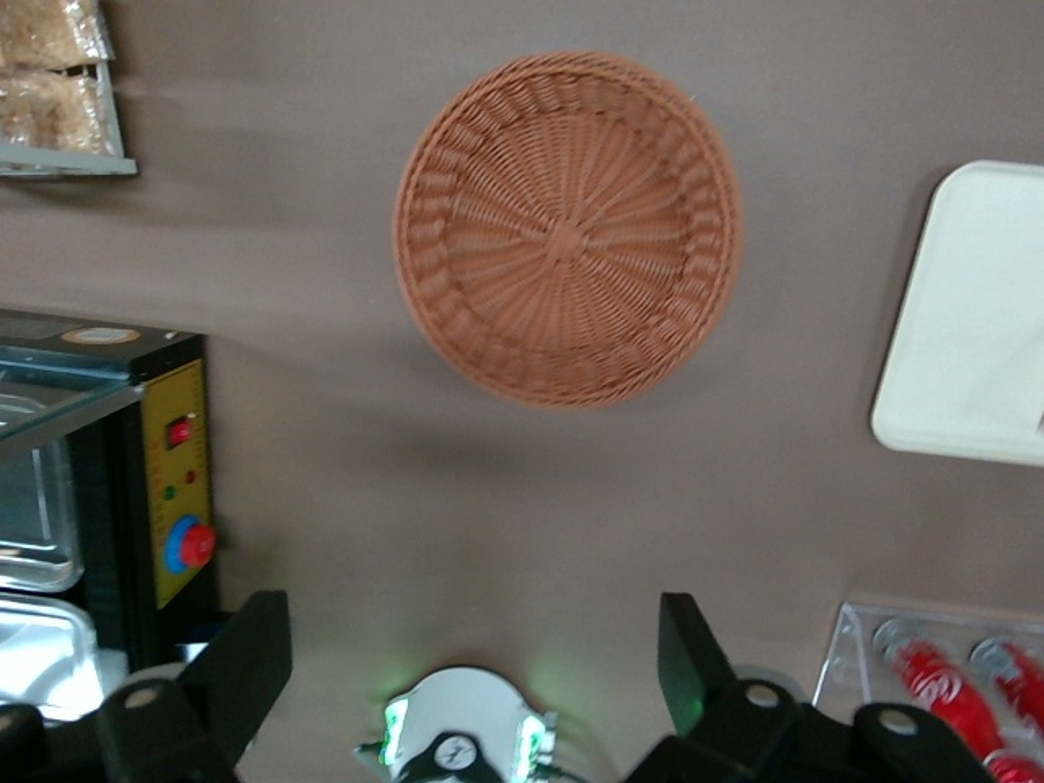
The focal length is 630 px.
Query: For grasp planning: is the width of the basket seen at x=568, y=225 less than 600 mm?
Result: yes
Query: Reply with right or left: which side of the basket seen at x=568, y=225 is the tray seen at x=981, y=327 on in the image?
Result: right
